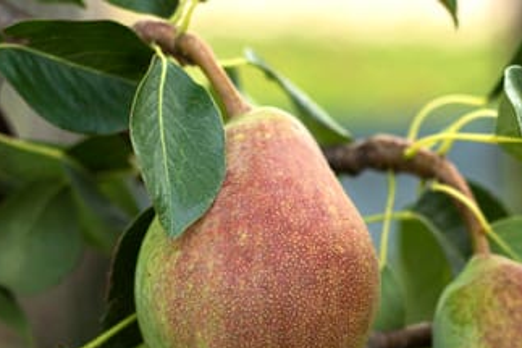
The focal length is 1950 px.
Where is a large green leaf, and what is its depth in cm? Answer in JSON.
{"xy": [178, 144], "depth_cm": 59.3}
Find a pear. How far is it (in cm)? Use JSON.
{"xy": [261, 279], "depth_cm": 57.6}
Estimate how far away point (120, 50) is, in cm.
65.4
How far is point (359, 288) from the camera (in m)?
0.592
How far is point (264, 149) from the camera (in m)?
0.603
